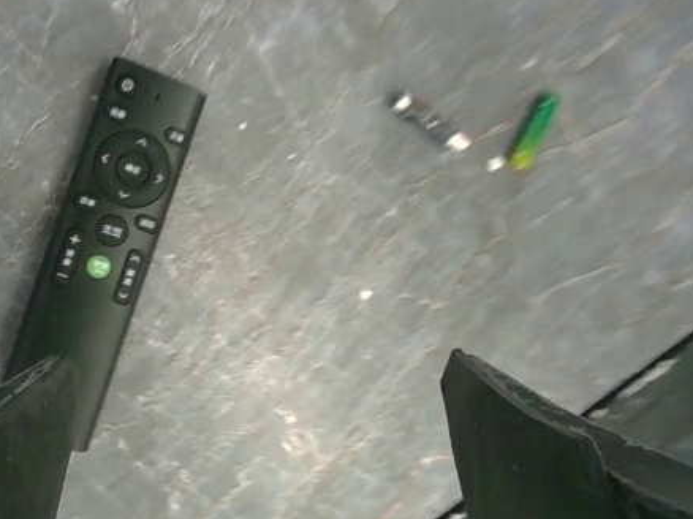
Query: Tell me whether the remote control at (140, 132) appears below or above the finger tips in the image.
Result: above
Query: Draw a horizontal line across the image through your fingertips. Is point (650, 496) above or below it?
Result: below
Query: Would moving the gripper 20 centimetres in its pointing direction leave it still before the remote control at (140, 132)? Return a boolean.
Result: false
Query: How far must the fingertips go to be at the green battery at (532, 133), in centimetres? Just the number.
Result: 25.7
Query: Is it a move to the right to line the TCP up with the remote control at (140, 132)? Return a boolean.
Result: false
